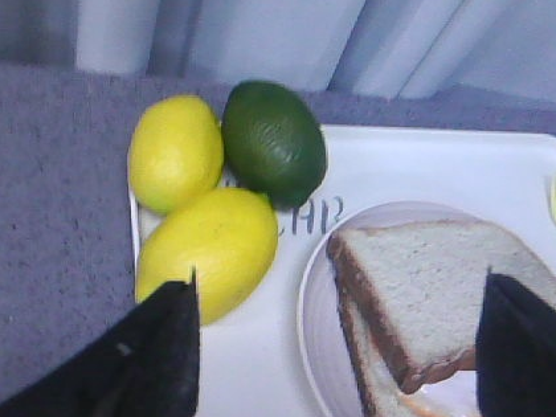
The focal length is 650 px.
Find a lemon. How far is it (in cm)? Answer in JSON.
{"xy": [175, 156], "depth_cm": 35.9}
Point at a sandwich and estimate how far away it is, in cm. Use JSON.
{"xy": [411, 279], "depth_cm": 37.7}
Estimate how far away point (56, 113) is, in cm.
41.3
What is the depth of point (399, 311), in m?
0.356
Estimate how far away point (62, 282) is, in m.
0.355
